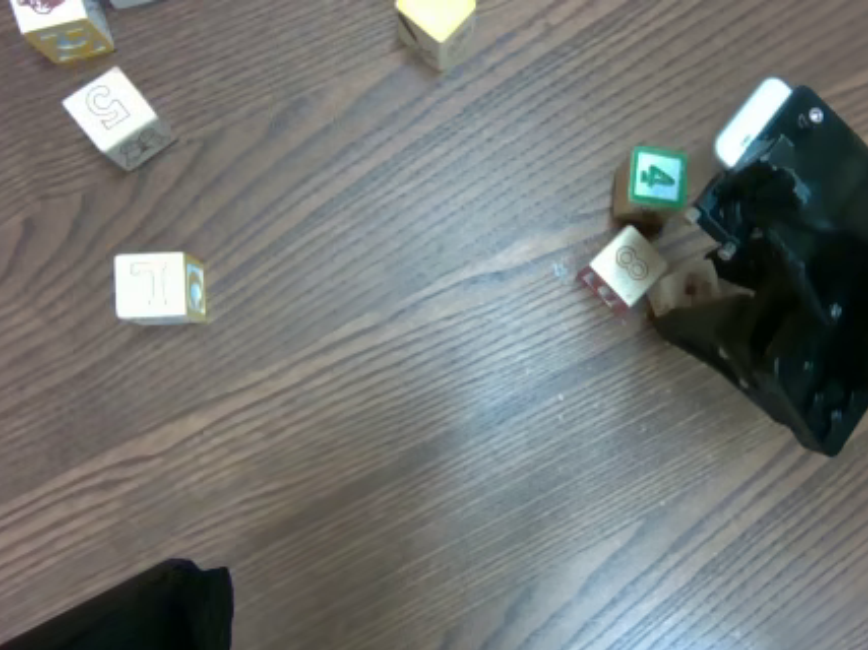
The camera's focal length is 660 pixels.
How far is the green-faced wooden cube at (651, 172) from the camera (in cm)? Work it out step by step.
True span ≈ 3.8 cm
Edge pixels: (648, 221), (653, 146)
Span in pixels = √((653 − 648)² + (221 − 146)²) = 75 px
Distance from the camera = focal length × true span ÷ span in pixels = 660 × 3.8 ÷ 75 = 33.4 cm
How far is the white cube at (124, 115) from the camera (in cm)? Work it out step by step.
True span ≈ 3.0 cm
Edge pixels: (93, 142), (142, 100)
Span in pixels = √((142 − 93)² + (142 − 100)²) = 65 px
Distance from the camera = focal length × true span ÷ span in pixels = 660 × 3.0 ÷ 65 = 30.5 cm
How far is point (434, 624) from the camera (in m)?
0.339
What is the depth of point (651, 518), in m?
0.358
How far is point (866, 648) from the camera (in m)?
0.370
